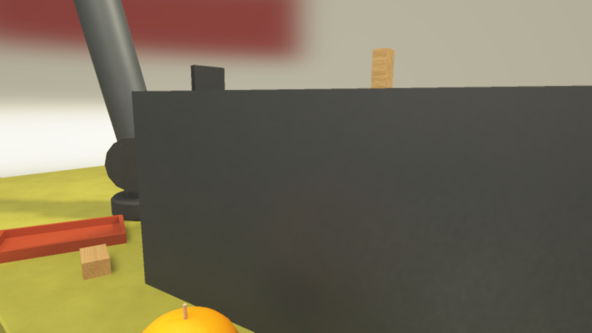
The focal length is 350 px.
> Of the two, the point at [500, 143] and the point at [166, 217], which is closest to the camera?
the point at [500, 143]
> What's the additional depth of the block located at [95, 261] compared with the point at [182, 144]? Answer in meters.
0.080 m
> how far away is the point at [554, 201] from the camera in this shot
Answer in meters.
0.191 m
